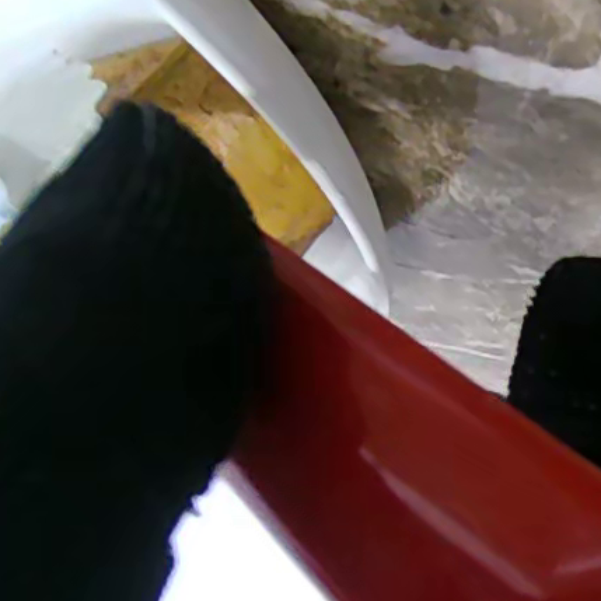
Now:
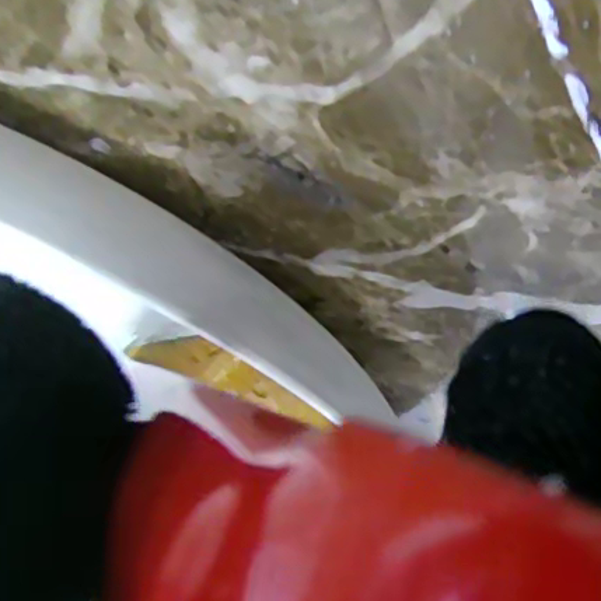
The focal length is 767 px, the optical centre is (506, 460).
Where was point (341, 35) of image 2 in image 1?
out of view
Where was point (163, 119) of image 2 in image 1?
out of view
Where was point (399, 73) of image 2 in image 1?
out of view
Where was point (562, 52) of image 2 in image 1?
out of view
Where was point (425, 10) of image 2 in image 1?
out of view
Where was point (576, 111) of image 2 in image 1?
out of view
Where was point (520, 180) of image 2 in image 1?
out of view
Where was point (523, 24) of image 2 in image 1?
out of view
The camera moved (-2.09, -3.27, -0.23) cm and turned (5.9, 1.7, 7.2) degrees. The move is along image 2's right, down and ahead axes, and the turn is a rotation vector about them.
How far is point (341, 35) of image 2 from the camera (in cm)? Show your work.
In image 1: out of view, so can't triangulate
Estimated depth: about 12.4 cm
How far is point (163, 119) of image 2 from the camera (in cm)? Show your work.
In image 1: out of view, so can't triangulate
Estimated depth: about 15.0 cm
